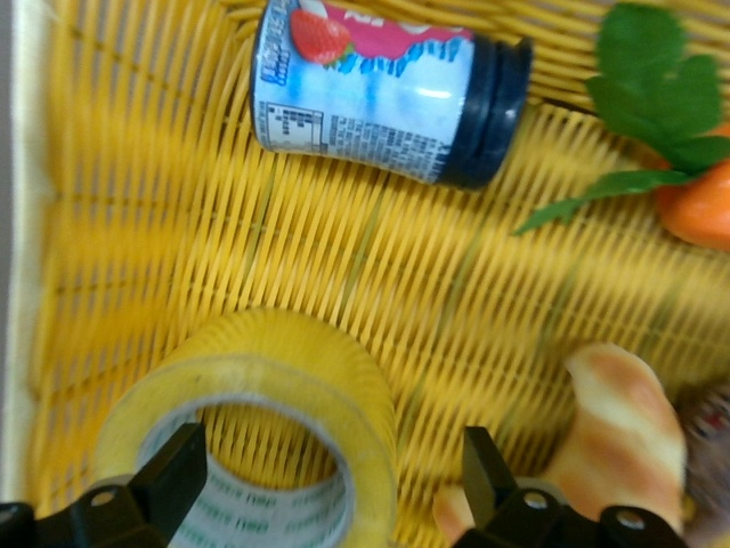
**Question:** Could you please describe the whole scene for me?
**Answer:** A yellow woven basket holds a roll of clear yellowish tape, a bottle or jar with a strawberry on its label and a dark cap, and a croissant-shaped item. An orange object with green leaves is at the right, above a partly visible brownish fuzzy object. Two black gripper fingers reach in from the bottom of the view.

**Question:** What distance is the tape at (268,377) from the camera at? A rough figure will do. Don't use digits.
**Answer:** one hundred fifty-two millimetres

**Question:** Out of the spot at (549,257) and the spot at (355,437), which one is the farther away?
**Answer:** the spot at (549,257)

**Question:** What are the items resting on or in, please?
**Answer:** A yellow woven basket

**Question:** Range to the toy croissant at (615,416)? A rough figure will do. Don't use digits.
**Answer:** one hundred seventy-two millimetres

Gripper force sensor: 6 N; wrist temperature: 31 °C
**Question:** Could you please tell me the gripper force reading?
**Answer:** The gripper force reading is 6 N.

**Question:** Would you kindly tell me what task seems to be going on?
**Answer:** The gripper seems to be reaching into the scene, perhaps to pick up one of the items.

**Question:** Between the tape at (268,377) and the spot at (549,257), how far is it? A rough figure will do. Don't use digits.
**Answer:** one hundred twenty-three millimetres

